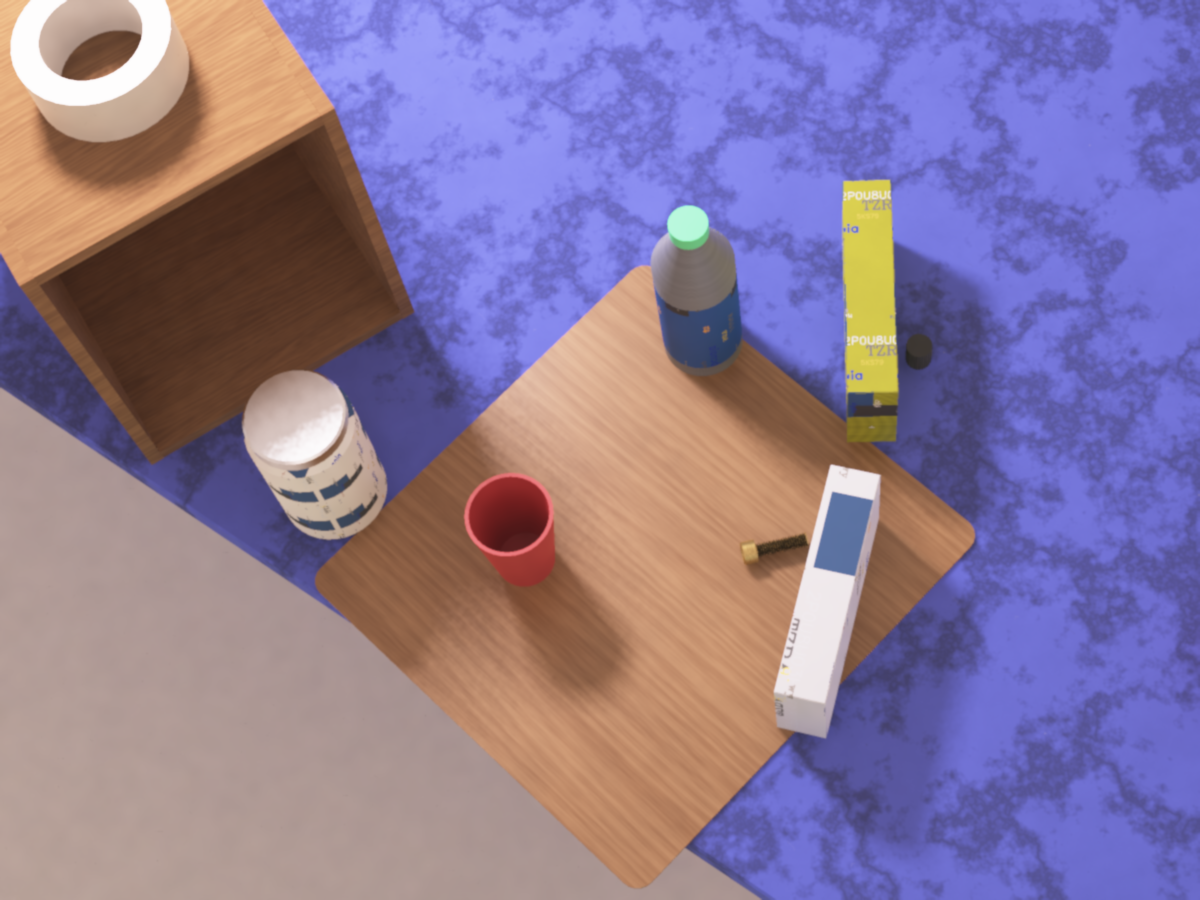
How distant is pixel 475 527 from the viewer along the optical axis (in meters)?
1.64

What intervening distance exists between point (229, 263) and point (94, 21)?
1.048 feet

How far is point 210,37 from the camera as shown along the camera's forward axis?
5.118 feet

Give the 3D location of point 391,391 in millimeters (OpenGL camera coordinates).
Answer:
(-173, 49, -1782)

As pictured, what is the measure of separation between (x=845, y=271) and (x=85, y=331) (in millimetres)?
614

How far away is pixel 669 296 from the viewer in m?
1.64

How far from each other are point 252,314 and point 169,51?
34.6 cm

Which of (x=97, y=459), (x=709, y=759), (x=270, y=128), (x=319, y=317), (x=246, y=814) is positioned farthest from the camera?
(x=97, y=459)

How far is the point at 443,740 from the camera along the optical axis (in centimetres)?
262.2

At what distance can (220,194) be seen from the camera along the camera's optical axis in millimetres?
1863

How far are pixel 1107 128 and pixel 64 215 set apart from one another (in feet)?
2.84

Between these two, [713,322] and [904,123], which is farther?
[904,123]

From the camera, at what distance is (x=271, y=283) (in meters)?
1.82

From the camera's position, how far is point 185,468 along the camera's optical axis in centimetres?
177.3

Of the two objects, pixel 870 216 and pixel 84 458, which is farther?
pixel 84 458

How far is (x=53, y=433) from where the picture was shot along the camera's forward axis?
2.85 m

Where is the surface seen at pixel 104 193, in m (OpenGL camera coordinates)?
(-0.350, 0.181, -1.515)
